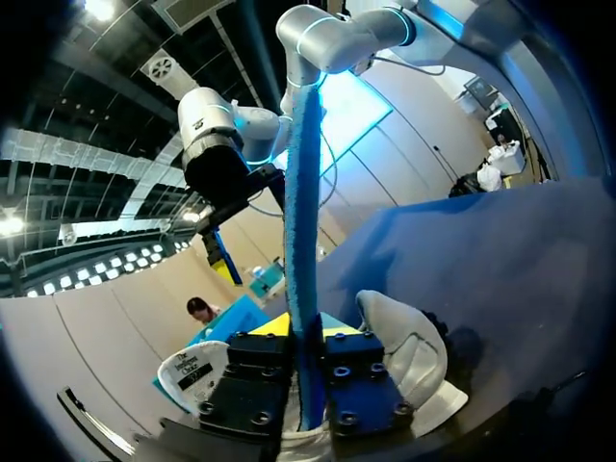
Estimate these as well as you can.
The depth at point x=255, y=114 is 0.34 m.
The camera is separated from point x=375, y=176 by 2.06 m.
Ranking point x=381, y=325 and point x=266, y=179 by depth, the farther comes out as point x=266, y=179.
The 3D distance between point x=255, y=114 and point x=375, y=176 comes to 1.96 m.
Seen from the camera, point x=204, y=74 lies at a depth of 3.52 m.
